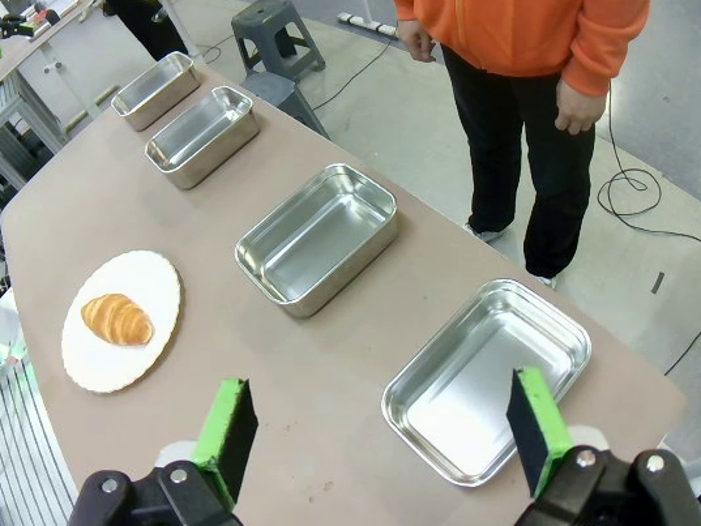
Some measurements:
- For this image, is the camera closer to the spot at pixel column 249, row 28 or not, when compared with the spot at pixel column 494, row 26?
1: No 2: Yes
- 1
- From the camera's viewpoint, is the spot at pixel column 324, row 467 closer in than the spot at pixel column 672, row 141?
1: No 2: Yes
- 2
- Between the spot at pixel column 17, row 464 and the spot at pixel column 672, row 141, how far is it?
1: 23 cm 2: 226 cm 3: 49 cm 4: 105 cm
- 2
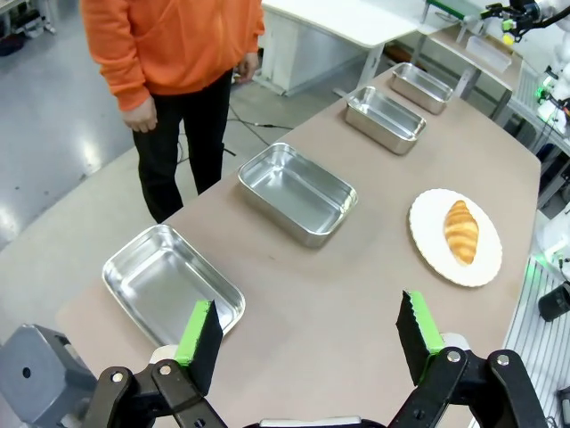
- For this image, is the camera closer to the spot at pixel column 410, row 253 or not, when compared with the spot at pixel column 502, row 76?
1: Yes 2: No
- 1
- From the camera's viewpoint, is the spot at pixel column 246, row 407 closer in than the spot at pixel column 173, row 226?
1: Yes 2: No
- 1
- Between the spot at pixel column 266, row 390 and the spot at pixel column 404, row 243, how far is it?
1: 139 cm 2: 87 cm 3: 34 cm 4: 55 cm
- 3
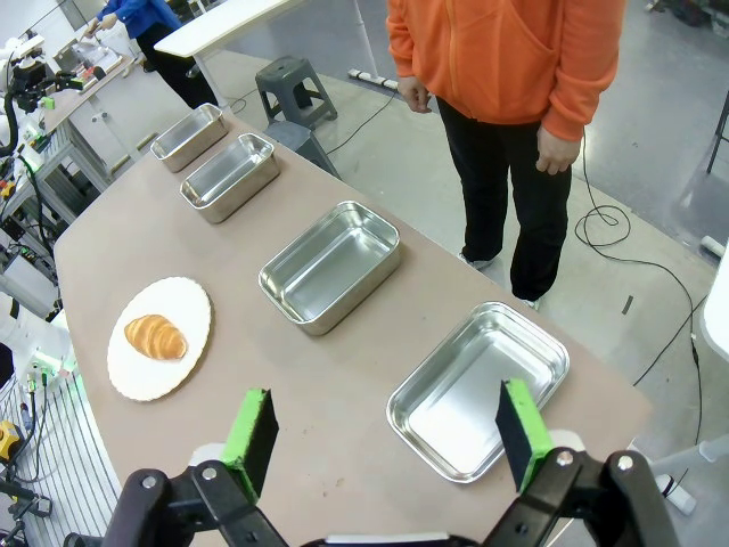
- For this image, is the camera closer to the spot at pixel column 129, row 255 or not, when compared with the spot at pixel column 543, row 65?
1: No 2: Yes
- 1
- From the camera's viewpoint, is the spot at pixel column 376, row 313 closer in than the spot at pixel column 573, row 169?
1: No 2: Yes
- 2
- Between the spot at pixel column 345, row 156 and the spot at pixel column 129, row 255, how far is it?
1: 78 cm 2: 312 cm 3: 625 cm 4: 156 cm
- 4
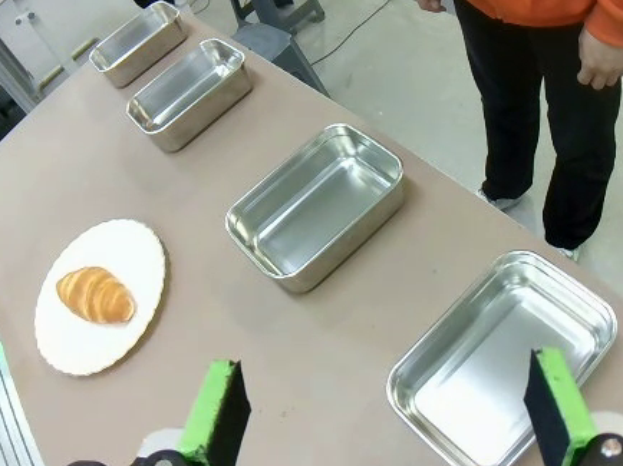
- For this image, is the camera closer to the spot at pixel column 59, row 75 or not, when compared with the spot at pixel column 194, row 151?
1: No 2: Yes
- 1
- From the camera's viewpoint, is the spot at pixel column 346, row 129 closer in than the spot at pixel column 13, row 231?
1: Yes 2: No
- 1
- Between the spot at pixel column 346, row 129 and the spot at pixel column 61, row 118, how far is it?
1: 66 cm 2: 39 cm 3: 23 cm 4: 110 cm
- 1
